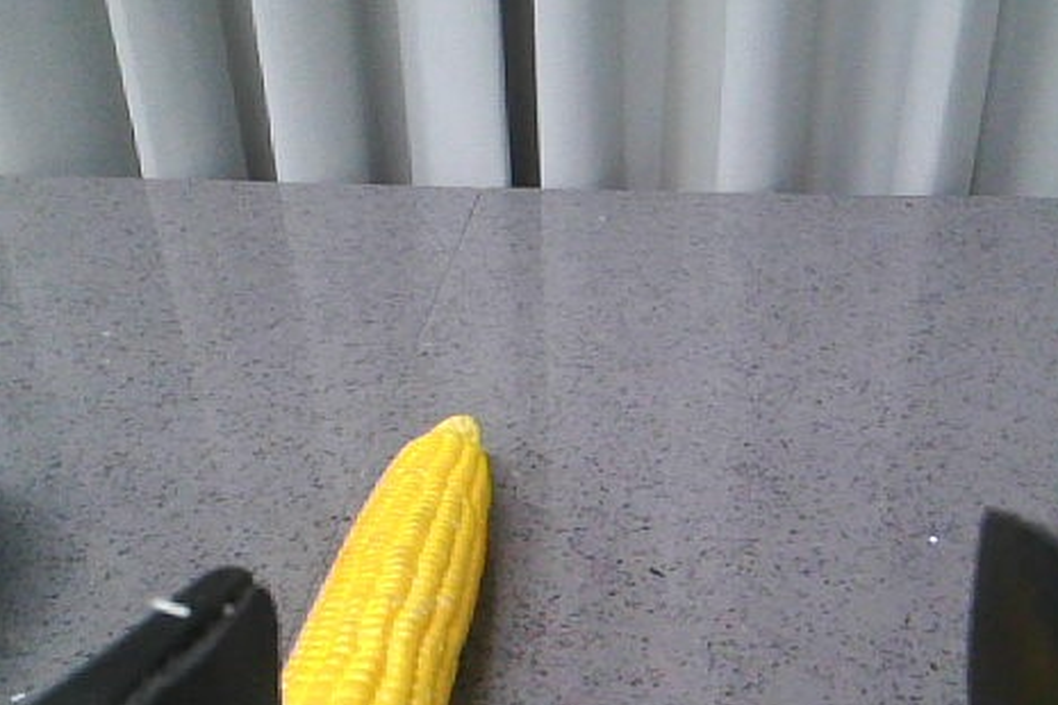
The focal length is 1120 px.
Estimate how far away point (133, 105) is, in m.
0.72
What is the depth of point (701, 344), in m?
0.55
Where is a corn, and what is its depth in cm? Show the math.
Position in the image: (376, 653)
Edge pixels: (315, 606), (460, 646)
Span in the image = √((460 − 315)² + (646 − 606)²) = 150 px
Real span ≈ 4.4 cm
Distance from the camera = focal length × real span / span in the image = 1120 × 4.4 / 150 = 32.9 cm
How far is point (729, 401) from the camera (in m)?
0.51
